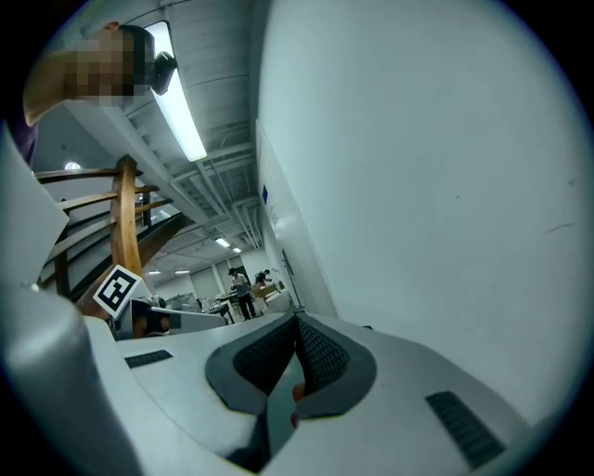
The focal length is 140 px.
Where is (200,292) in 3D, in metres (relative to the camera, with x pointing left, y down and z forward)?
(3.331, 1.857, 4.161)

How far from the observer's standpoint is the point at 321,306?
43.57 inches

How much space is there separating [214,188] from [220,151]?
0.726 m

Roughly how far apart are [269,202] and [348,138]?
125.3 centimetres

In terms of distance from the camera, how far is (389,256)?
0.355m

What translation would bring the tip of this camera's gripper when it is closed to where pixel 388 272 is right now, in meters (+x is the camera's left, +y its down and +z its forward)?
(-0.288, 0.049, 0.267)

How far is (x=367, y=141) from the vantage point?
0.292 metres

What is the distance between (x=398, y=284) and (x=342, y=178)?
0.374 m

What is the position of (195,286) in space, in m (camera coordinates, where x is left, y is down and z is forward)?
(3.554, 1.675, 4.160)

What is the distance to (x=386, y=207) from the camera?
0.319 metres

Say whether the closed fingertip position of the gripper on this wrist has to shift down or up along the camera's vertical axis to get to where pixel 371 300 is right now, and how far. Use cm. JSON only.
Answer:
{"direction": "down", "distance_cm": 18.7}

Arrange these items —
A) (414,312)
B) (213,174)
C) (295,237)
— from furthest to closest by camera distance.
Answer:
(213,174)
(295,237)
(414,312)

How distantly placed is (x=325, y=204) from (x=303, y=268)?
729mm

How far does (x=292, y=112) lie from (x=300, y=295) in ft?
6.114

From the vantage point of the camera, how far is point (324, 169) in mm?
498

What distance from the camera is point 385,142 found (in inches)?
9.85

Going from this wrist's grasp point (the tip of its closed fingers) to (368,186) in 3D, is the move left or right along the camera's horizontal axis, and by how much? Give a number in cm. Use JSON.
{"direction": "right", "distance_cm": 20.7}

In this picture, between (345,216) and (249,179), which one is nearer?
(345,216)

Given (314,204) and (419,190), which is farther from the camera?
(314,204)

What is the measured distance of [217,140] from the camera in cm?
129.9

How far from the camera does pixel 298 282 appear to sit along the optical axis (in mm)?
1616

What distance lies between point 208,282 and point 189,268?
0.963 metres

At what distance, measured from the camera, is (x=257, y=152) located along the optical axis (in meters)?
1.288

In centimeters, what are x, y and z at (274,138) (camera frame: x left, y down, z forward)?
(14.7, -67.9, 81.1)

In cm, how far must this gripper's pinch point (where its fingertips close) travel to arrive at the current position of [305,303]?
175.0

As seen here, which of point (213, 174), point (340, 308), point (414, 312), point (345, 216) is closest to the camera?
point (414, 312)

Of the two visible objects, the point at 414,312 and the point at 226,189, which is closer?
the point at 414,312
